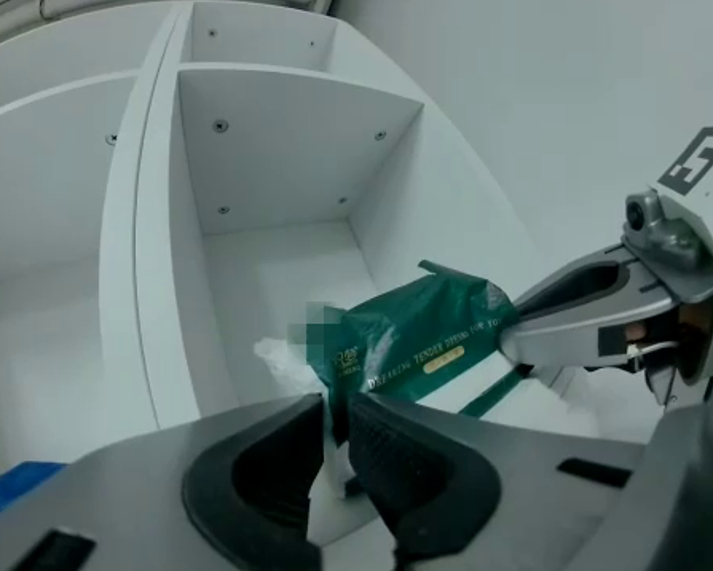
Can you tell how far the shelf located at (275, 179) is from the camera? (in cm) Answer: I'd say 27.2 cm.
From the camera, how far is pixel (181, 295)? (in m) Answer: Roughly 0.086 m from the viewpoint.
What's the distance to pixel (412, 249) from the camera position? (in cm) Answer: Roughly 32.5 cm.
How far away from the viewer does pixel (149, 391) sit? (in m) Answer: Estimated at 0.060 m.
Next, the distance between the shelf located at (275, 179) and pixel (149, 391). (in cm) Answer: That's roughly 27.2 cm.
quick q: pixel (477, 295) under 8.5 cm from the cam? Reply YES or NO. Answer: NO.
